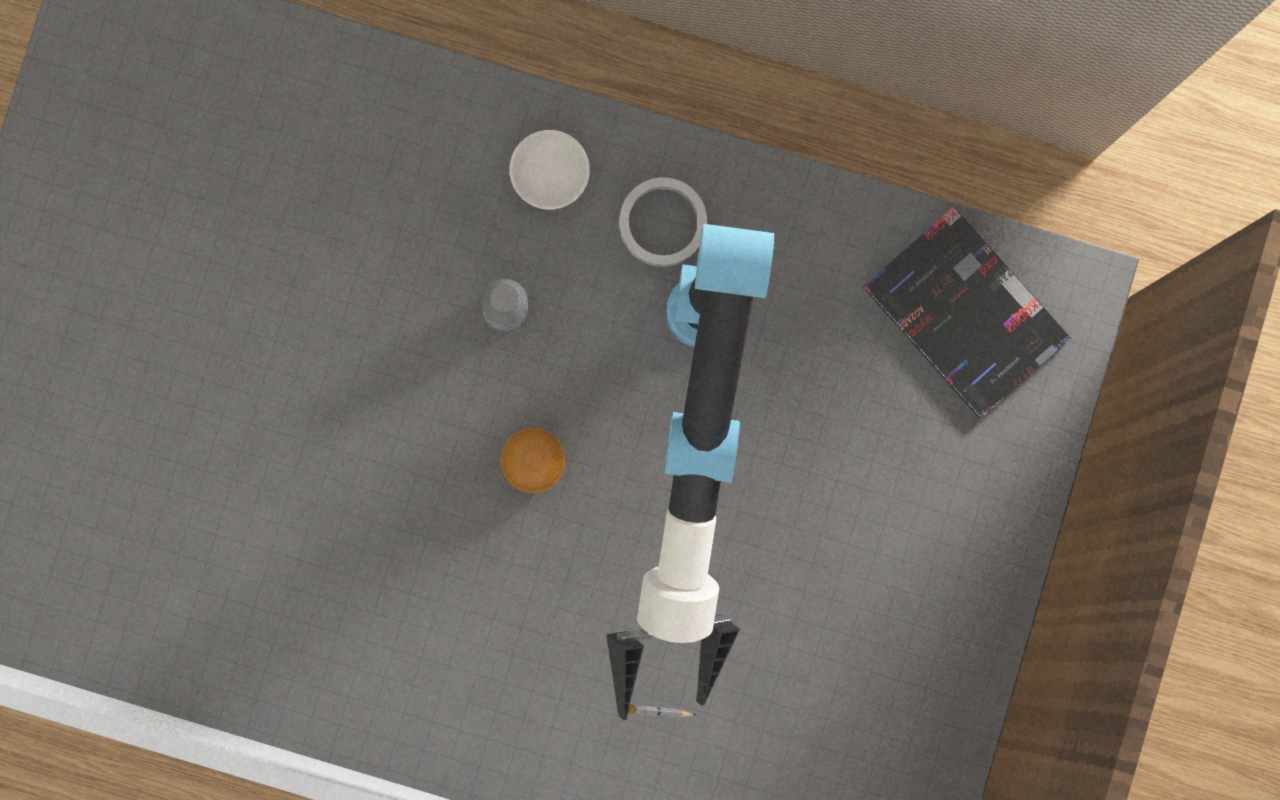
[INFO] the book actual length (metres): 0.2
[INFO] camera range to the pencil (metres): 3.5
